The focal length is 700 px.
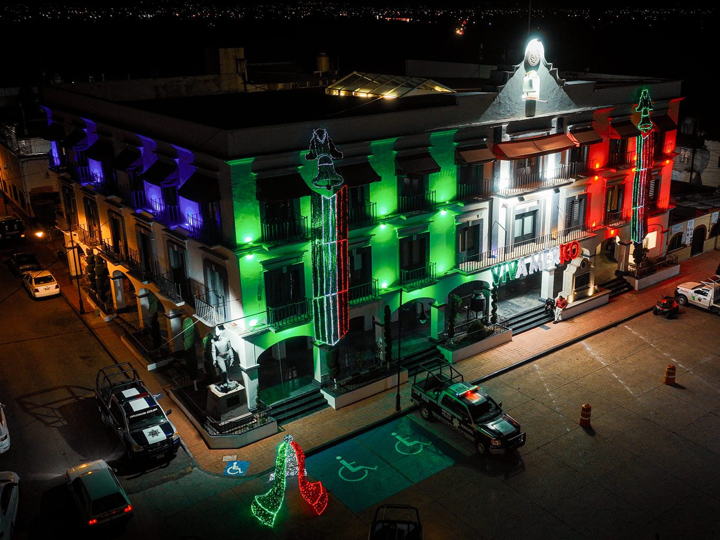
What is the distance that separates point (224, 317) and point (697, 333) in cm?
2445

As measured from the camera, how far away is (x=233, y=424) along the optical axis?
28.3 m

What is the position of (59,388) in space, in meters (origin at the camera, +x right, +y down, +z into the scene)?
(-13.54, 5.34, 32.89)

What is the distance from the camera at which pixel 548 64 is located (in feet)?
116

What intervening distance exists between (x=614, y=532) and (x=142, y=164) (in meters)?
24.8

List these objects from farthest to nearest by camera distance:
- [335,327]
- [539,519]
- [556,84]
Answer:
[556,84], [335,327], [539,519]

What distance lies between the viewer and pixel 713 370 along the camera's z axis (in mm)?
32148

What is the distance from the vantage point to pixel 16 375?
3402cm

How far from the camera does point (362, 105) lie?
112ft

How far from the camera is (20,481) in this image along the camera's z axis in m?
26.6

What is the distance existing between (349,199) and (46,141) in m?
33.0

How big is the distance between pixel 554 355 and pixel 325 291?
12.8m

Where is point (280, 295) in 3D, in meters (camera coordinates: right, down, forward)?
(-3.34, 1.08, 30.19)

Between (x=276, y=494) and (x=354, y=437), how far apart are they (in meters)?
5.07

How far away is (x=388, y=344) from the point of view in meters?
32.4

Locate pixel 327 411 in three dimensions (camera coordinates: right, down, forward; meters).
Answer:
(-1.36, 6.12, 30.38)

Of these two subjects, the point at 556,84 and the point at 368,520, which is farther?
the point at 556,84

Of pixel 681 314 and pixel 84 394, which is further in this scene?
pixel 681 314

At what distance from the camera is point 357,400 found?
31.0 metres

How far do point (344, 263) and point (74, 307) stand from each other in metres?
19.7

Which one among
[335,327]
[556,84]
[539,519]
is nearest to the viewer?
[539,519]

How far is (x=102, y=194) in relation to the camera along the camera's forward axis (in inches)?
1453

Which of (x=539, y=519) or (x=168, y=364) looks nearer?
(x=539, y=519)
